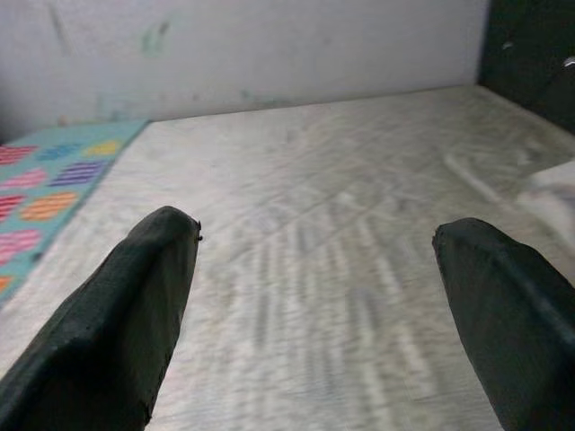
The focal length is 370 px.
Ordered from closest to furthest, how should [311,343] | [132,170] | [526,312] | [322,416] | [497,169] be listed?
1. [526,312]
2. [322,416]
3. [311,343]
4. [497,169]
5. [132,170]

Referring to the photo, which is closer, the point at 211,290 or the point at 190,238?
the point at 190,238

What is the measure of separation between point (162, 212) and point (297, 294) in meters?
0.494

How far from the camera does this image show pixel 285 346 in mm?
492

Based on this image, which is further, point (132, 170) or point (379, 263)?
point (132, 170)

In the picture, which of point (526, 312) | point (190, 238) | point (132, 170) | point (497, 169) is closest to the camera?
point (526, 312)

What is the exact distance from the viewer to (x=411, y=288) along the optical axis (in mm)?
555

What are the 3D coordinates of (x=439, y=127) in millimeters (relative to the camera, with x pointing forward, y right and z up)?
(1038, 429, 237)

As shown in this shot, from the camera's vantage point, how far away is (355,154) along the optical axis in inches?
37.26

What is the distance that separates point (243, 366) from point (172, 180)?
58.2 centimetres

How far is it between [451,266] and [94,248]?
762 millimetres

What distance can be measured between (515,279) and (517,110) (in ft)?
3.986

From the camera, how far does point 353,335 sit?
0.496m

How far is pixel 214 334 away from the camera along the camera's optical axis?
0.519m

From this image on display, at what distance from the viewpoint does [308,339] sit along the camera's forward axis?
1.628ft

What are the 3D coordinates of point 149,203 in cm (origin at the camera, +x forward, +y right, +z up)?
(85.0, -32.0, 1.7)

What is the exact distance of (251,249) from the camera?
67.1 centimetres

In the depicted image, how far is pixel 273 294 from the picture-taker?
0.572 m

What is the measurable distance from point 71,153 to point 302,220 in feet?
2.736

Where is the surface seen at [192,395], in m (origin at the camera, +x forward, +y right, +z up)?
(0.447, -0.116, -0.225)

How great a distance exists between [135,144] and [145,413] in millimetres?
1211

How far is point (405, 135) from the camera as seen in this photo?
1015mm

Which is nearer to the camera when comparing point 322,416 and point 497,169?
point 322,416
